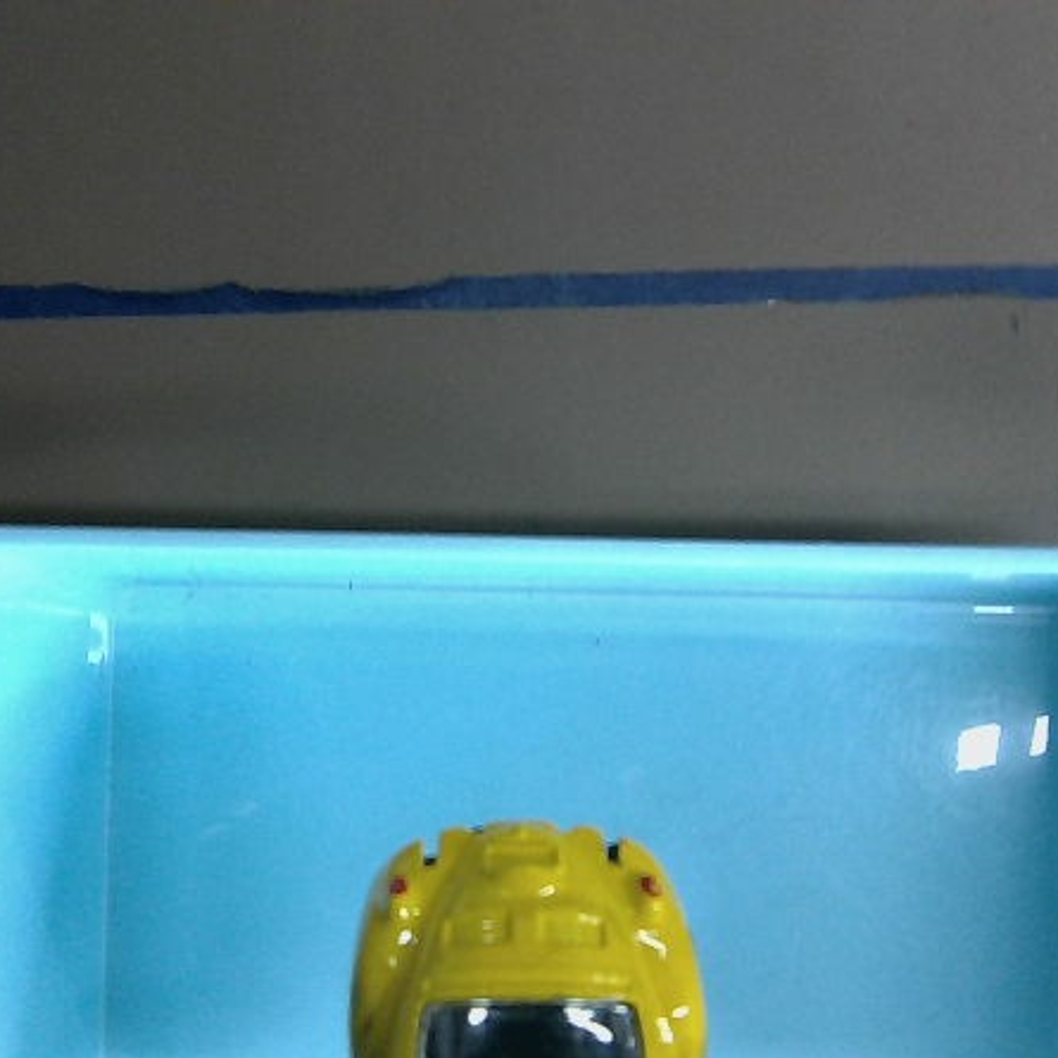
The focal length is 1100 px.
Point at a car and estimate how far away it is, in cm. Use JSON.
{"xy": [529, 999], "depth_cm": 13.8}
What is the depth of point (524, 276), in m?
0.31
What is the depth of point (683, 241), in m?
0.31
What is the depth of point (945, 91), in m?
0.31
